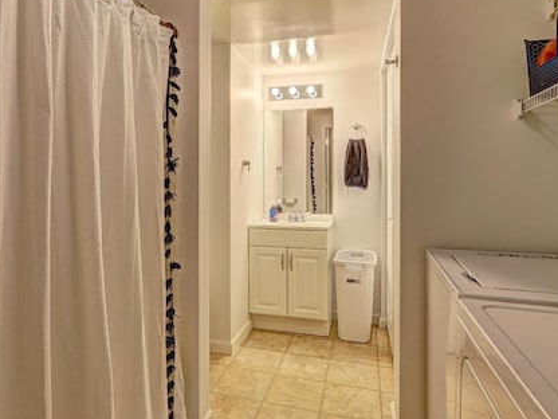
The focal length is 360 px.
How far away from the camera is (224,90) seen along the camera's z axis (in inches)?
102

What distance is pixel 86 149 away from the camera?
1.04m

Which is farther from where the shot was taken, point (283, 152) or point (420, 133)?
point (283, 152)

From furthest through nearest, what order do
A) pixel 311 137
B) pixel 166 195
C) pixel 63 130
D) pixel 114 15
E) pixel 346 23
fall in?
pixel 311 137 → pixel 346 23 → pixel 166 195 → pixel 114 15 → pixel 63 130

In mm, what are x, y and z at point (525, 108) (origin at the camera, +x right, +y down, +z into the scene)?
(985, -418, 1539)

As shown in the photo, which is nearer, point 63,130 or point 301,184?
point 63,130

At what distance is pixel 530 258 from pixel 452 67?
86 cm

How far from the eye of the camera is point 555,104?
1586mm

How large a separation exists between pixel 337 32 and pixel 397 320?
6.07ft

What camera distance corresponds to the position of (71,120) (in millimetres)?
1028

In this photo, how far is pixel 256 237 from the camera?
3.09 metres

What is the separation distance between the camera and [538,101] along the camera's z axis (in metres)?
1.41

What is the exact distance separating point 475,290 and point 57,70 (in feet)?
4.55

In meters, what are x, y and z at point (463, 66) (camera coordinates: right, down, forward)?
(0.81, -0.64, 1.64)

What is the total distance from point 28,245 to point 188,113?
1018 millimetres

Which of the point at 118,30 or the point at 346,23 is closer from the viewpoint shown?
the point at 118,30

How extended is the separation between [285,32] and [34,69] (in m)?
1.91

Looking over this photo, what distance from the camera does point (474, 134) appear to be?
1.66m

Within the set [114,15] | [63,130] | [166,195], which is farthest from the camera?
[166,195]

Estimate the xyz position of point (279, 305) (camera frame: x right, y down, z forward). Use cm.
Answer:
(-1, 79, 310)

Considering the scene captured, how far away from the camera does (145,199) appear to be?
1.46 metres

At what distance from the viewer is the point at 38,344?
891mm

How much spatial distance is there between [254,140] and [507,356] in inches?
109
